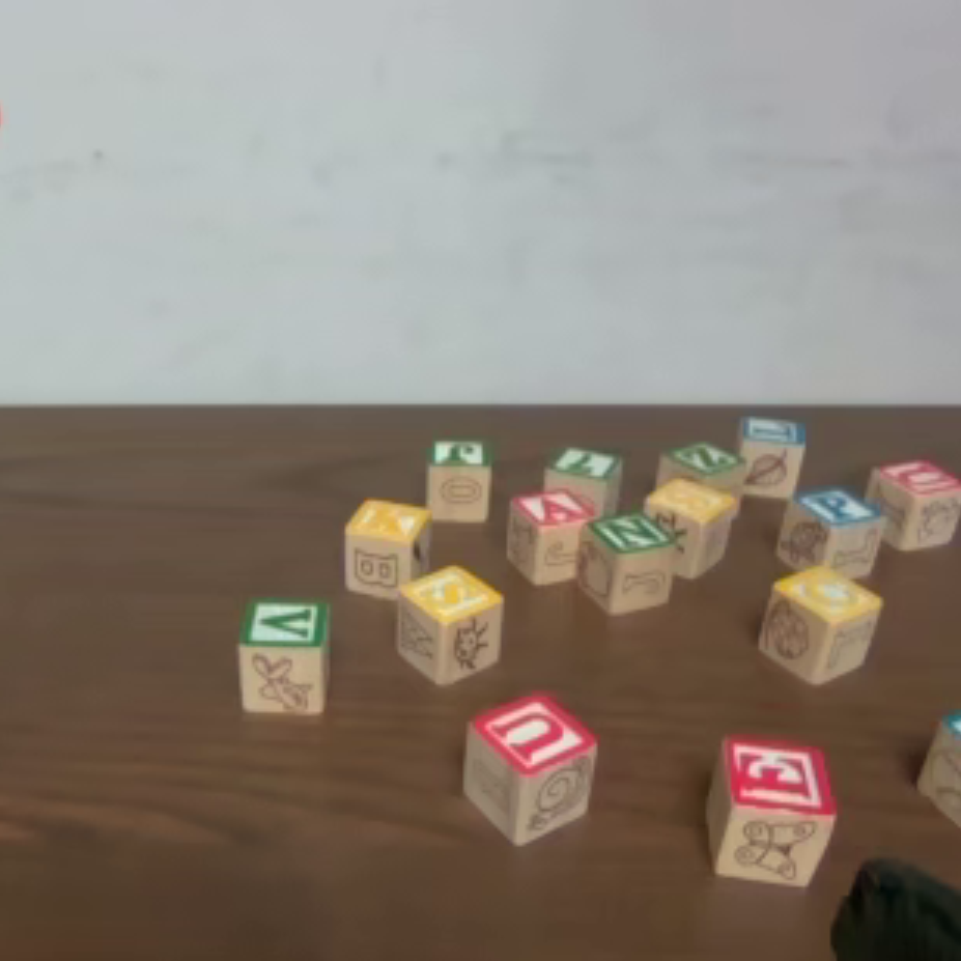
To push the yellow block located at <813, 589> off the nearer of the photo's left and right edges, which side of it do I poke, right or left?
[A] right
[B] left
B
From which side should air be blown at the yellow block located at <813, 589> to move it toward the photo's middle, right or left?
[A] left
[B] right
B
